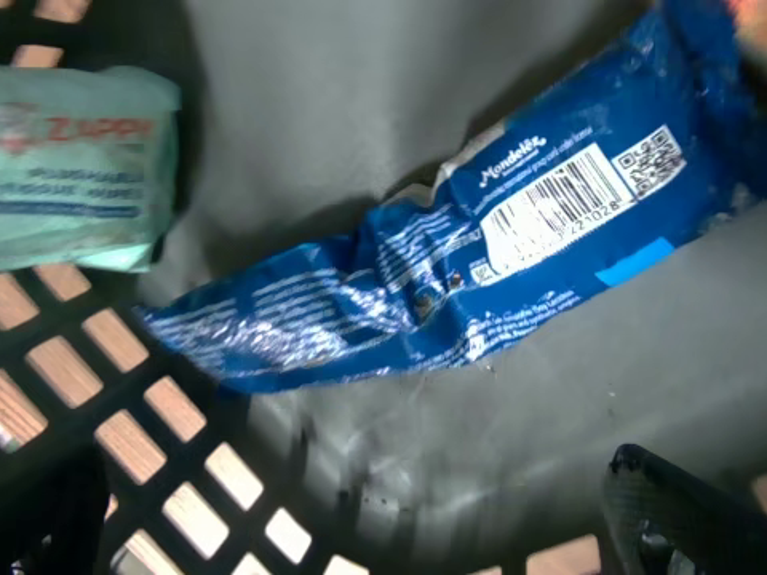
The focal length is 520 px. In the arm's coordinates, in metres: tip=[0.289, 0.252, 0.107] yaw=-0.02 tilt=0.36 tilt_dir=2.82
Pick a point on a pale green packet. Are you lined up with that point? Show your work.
Pale green packet: pixel (8, 162)
Going straight down, the gripper lands at: (418, 343)
Error right in the image ≈ -0.108 m
Error up in the image ≈ 0.049 m
Image right, in the arm's axes = (cos(yaw), sin(yaw)) = (cos(-0.02), sin(-0.02)) = (1.000, -0.020)
Image up, in the arm's axes = (-sin(yaw), cos(yaw)) = (0.020, 1.000)
Move = error right × image right + error up × image up = -0.108 × (1.000, -0.020) + 0.049 × (0.020, 1.000) = (-0.107, 0.051) m
New position = tip + move = (0.289, 0.252) + (-0.107, 0.051) = (0.182, 0.303) m
Distance to move = √((-0.107)² + 0.051²) = 0.119 m
Lined up (within 0.02 m)? 0.119 ≥ 0.02, so no
